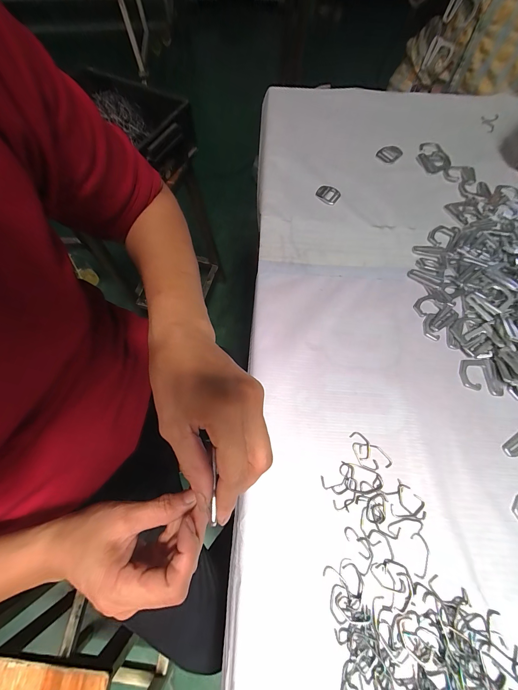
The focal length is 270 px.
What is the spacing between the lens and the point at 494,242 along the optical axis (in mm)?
434

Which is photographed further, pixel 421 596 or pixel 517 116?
pixel 517 116

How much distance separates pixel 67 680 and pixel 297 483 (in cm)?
43.4

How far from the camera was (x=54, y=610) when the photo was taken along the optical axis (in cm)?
85.3

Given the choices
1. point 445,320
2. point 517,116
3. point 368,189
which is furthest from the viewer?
point 517,116

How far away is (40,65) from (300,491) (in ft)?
1.29

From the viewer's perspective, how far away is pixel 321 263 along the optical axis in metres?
0.42

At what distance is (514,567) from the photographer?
281 millimetres

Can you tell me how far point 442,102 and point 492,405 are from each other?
691 millimetres

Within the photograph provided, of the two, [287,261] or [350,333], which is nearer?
[350,333]

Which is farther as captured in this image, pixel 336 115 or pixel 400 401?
pixel 336 115

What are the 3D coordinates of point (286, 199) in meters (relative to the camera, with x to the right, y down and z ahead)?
(0.048, -0.252, 0.469)

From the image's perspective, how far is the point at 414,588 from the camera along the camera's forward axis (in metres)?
0.27

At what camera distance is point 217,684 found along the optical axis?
0.85 m

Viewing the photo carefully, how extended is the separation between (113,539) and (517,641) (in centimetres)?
38.6

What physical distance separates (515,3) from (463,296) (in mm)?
764

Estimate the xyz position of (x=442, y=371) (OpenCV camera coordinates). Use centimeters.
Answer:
(24.3, 3.6, 35.9)

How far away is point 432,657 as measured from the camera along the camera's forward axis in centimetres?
25.4

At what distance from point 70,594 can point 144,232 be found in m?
1.28

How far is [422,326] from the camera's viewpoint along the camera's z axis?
0.38 metres

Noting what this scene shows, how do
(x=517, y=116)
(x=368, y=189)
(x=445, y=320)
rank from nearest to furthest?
(x=445, y=320) → (x=368, y=189) → (x=517, y=116)

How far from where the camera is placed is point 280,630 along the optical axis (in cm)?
26.3

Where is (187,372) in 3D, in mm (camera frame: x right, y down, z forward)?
(-43, 17, 164)
